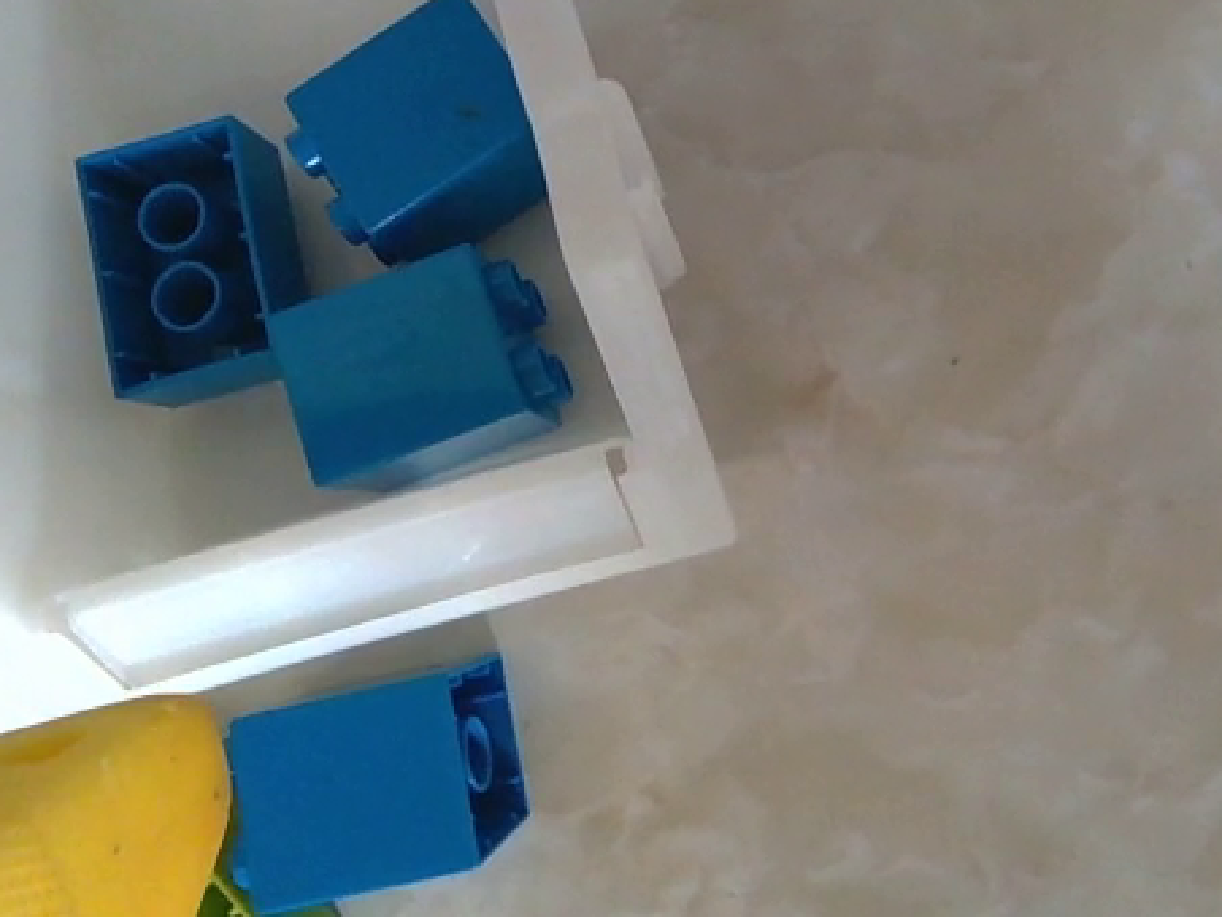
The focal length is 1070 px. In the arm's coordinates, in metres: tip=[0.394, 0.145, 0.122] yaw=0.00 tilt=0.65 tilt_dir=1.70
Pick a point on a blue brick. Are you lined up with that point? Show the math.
Blue brick: pixel (412, 123)
Where the gripper would land, going straight down: (801, 649)
Offset right in the picture ≈ -0.065 m
Offset up in the picture ≈ 0.093 m
Picture right, in the arm's axes = (cos(yaw), sin(yaw)) = (cos(0.00), sin(0.00)) = (1.000, 0.000)
Picture up, in the arm's axes = (-sin(yaw), cos(yaw)) = (0.000, 1.000)
Move = offset right × picture right + offset up × picture up = -0.065 × (1.000, 0.000) + 0.093 × (0.000, 1.000) = (-0.065, 0.093) m
Goal = tip + move = (0.394, 0.145) + (-0.065, 0.093) = (0.329, 0.238) m
Length of the move = √((-0.065)² + 0.093²) = 0.113 m
Lined up (within 0.02 m)? 0.113 ≥ 0.02, so no
